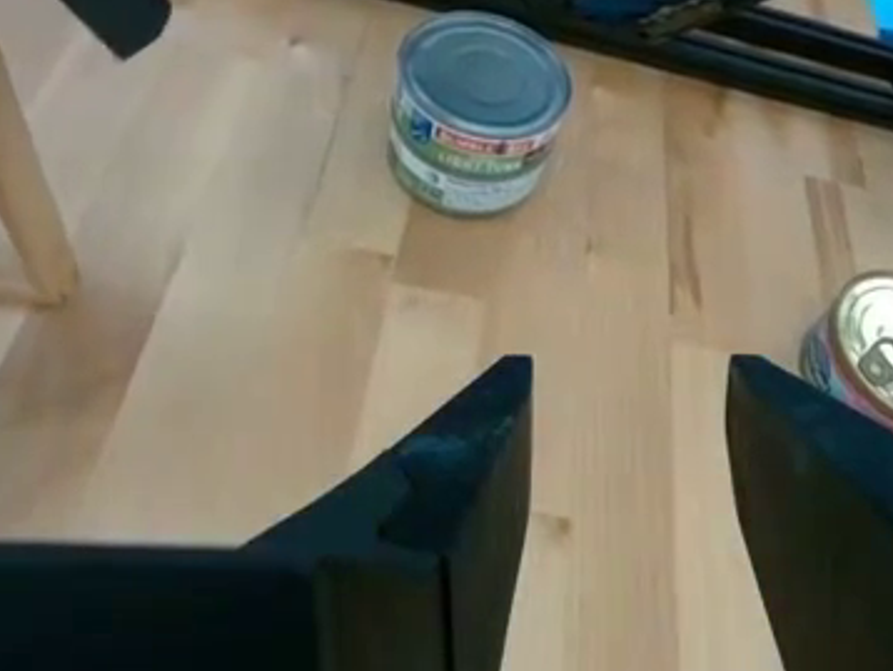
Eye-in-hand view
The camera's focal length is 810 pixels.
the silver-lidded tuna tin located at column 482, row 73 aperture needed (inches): 3.0
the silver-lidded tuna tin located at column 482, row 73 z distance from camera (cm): 37.9
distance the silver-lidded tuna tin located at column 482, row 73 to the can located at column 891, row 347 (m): 0.231
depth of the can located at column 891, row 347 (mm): 377
